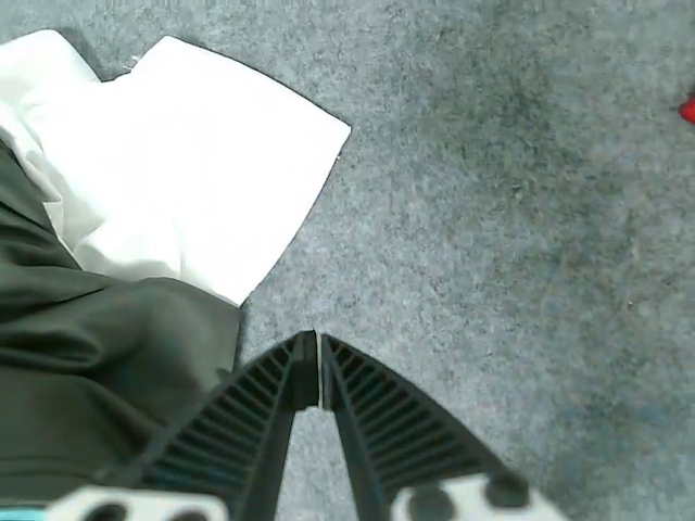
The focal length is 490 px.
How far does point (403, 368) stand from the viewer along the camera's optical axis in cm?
24.8

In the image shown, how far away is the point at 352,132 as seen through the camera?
0.227 m

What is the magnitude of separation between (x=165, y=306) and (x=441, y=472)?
6.83 inches

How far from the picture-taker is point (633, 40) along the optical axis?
21.0 cm

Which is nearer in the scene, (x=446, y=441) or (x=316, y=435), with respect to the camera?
(x=446, y=441)

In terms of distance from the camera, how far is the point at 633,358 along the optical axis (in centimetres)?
24.7

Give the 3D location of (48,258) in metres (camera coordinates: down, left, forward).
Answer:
(0.002, 0.124, 0.212)

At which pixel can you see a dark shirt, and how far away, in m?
(99,370), 0.216 m

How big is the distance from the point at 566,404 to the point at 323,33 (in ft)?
0.693

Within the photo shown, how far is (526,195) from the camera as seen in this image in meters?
0.229

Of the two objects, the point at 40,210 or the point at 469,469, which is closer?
the point at 469,469

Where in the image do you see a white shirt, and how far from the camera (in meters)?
[186, 163], 0.230 meters

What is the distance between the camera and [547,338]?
0.793ft

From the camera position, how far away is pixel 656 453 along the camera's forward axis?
25.8 cm

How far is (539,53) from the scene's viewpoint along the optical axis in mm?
213

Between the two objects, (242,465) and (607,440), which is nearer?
(242,465)

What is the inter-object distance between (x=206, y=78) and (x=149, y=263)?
0.089m

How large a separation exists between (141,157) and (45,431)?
12.1 cm

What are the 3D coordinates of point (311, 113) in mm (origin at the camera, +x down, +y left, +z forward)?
(-64, 12, 225)
